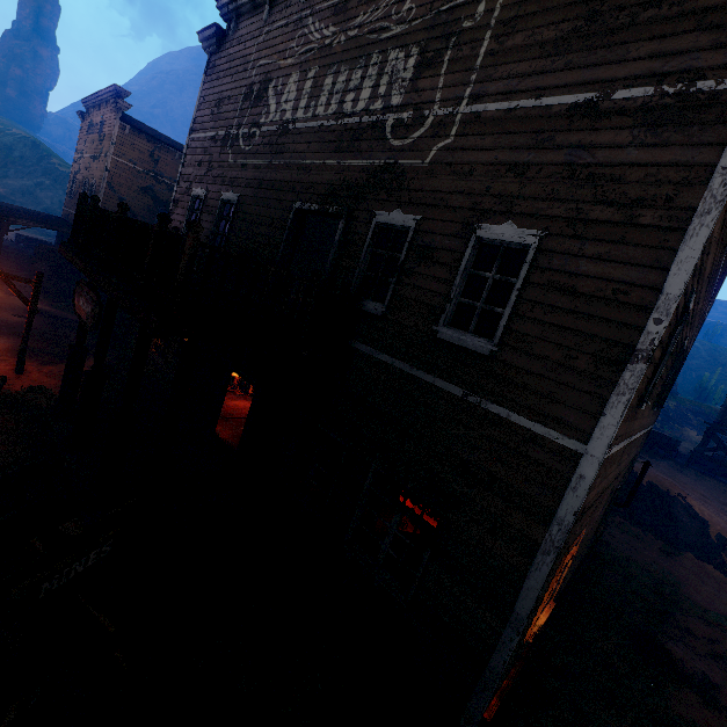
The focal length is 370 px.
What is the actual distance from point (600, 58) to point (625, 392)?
4.08 meters

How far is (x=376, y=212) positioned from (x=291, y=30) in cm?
624

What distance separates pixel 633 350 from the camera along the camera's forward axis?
4.02m

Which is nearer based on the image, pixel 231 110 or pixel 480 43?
pixel 480 43

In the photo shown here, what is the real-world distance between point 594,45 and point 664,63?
0.91 m

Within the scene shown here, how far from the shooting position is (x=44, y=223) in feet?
71.0

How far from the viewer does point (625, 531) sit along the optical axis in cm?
1665

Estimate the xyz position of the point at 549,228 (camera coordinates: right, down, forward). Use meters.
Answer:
(2.36, -1.71, 4.70)

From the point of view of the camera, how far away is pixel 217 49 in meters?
11.5

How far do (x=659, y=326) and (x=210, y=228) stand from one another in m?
10.7

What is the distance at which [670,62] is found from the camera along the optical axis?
160 inches

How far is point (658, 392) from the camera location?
318 inches

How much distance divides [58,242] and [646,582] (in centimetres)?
4028

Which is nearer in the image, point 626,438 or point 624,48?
point 624,48

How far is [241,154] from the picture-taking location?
994 cm

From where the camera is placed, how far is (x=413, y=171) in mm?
6190

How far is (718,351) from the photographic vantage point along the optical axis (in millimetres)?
65066

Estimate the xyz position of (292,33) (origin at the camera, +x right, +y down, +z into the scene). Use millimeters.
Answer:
(-1713, -8024, 8953)

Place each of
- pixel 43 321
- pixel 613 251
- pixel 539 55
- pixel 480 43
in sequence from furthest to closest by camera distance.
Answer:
pixel 43 321 > pixel 480 43 > pixel 539 55 > pixel 613 251

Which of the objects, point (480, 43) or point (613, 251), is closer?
point (613, 251)

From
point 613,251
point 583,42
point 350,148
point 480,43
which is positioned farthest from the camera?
point 350,148

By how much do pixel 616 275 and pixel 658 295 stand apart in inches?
18.0

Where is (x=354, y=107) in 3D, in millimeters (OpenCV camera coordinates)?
(-180, -5049, 7272)
